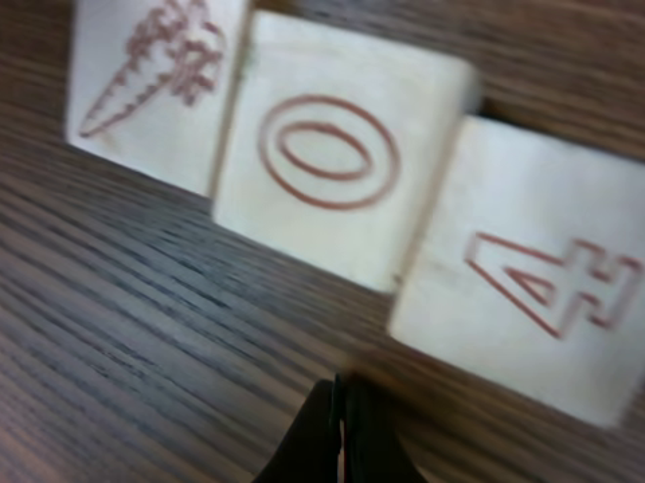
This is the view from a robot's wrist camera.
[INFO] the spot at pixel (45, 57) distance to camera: 11.0 cm
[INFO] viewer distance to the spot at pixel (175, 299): 11.0 cm
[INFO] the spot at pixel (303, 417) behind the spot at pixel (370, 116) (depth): 2.1 cm
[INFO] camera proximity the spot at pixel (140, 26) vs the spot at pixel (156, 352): The spot at pixel (140, 26)
